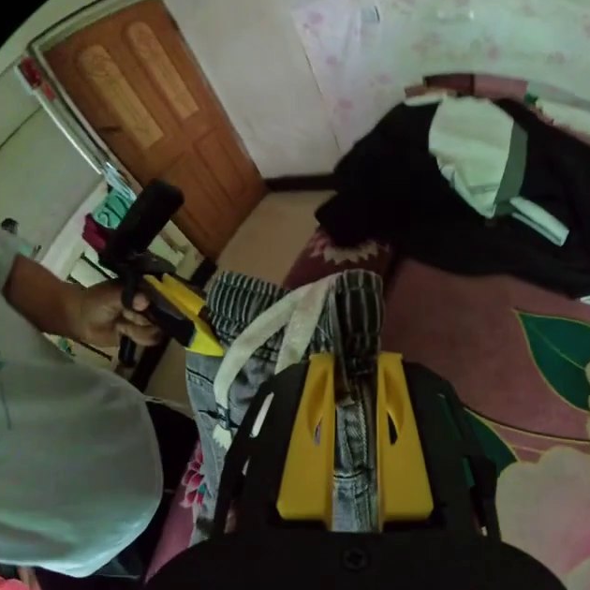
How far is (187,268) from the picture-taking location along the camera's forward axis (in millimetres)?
1995

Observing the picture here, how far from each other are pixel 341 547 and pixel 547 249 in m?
0.512

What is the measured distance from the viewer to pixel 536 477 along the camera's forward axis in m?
0.174

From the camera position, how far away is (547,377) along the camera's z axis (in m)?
0.234

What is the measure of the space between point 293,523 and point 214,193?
88.63 inches

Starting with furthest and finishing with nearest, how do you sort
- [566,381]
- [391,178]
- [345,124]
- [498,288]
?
[345,124] > [391,178] > [498,288] > [566,381]

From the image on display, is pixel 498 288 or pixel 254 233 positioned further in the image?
pixel 254 233

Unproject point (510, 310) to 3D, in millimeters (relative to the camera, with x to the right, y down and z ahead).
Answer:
(323, 6, 310)

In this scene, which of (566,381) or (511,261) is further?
(511,261)

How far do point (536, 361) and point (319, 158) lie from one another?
1.737m

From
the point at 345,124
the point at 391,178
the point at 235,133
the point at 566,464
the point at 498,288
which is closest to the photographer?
the point at 566,464

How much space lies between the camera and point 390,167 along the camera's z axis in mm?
455

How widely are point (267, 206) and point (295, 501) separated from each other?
228.7cm

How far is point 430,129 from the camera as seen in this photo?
39.9 centimetres

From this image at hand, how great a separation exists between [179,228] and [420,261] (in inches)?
74.17

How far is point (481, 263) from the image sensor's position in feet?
1.189

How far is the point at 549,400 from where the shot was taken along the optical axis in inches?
8.58

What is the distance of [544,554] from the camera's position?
4.14 inches

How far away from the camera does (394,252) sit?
0.459 metres

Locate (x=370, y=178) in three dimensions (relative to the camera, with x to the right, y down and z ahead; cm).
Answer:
(13.5, -23.3, 48.5)

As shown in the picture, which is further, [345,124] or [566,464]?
[345,124]

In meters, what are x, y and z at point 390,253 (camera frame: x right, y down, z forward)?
(0.171, -0.081, 0.460)

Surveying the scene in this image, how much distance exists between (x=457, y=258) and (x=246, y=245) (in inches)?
69.35
